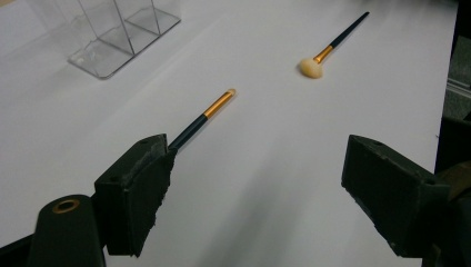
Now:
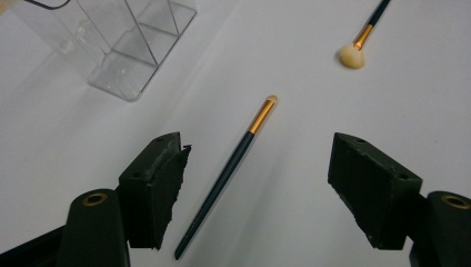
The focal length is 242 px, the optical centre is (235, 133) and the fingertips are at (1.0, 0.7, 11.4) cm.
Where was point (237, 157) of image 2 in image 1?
[186, 134]
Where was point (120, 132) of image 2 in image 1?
[84, 103]
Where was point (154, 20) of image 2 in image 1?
[142, 22]
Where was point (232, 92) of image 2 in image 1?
[196, 83]
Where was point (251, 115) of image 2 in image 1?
[210, 102]
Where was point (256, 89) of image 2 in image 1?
[218, 82]
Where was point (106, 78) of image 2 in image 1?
[85, 59]
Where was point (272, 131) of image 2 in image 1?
[227, 119]
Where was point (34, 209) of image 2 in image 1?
out of view
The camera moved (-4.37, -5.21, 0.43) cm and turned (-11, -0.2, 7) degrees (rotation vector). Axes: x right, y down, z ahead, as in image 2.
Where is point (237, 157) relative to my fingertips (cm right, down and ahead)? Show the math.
Same point in image 1: (186, 134)
Lens distortion: small
Corrected for the turn = (186, 134) rotated by (11, 0.2, -7) degrees = (184, 93)
Shift in y = 93 - 157 = -64 px
Pixels from centre = 93 - 133 = -40 px
Depth = (focal length · move down - pixels from centre · move ahead) / shift = (242 · (-5.21) - (-40) · 0.43) / (-64) = (-1260.82 - (-17.2)) / (-64) = -1243.62 / (-64) = 19.4 cm
Right of the camera = (x - centre x) · depth / focal length = (237 - 235) · 19.4 / 242 = 0.2 cm
Down from the camera = (y - centre y) · depth / focal length = (157 - 133) · 19.4 / 242 = 1.9 cm
From the fingertips = (right, down, depth) - fingertips = (0.2, 1.9, 19.4) - (1.0, 0.7, 11.4) = (-0.8, 1.2, 8.0) cm
Would the fingertips close on that exact spot? no
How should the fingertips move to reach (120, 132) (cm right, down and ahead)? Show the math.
Same point in image 1: (84, 103)
Lens distortion: small
Corrected for the turn = (84, 103) rotated by (11, 0.2, -7) degrees = (74, 74)
Shift in y = 74 - 132 = -58 px
Pixels from centre = 74 - 133 = -59 px
Depth = (focal length · move down - pixels from centre · move ahead) / shift = (242 · (-5.21) - (-59) · 0.43) / (-58) = (-1260.82 - (-25.37)) / (-58) = -1235.45 / (-58) = 21.3 cm
Right of the camera = (x - centre x) · depth / focal length = (120 - 235) · 21.3 / 242 = -10.1 cm
Down from the camera = (y - centre y) · depth / focal length = (132 - 133) · 21.3 / 242 = -0.1 cm
From the fingertips = (right, down, depth) - fingertips = (-10.1, -0.1, 21.3) - (1.0, 0.7, 11.4) = (-11.1, -0.8, 9.9) cm
Would the fingertips close on that exact spot? no
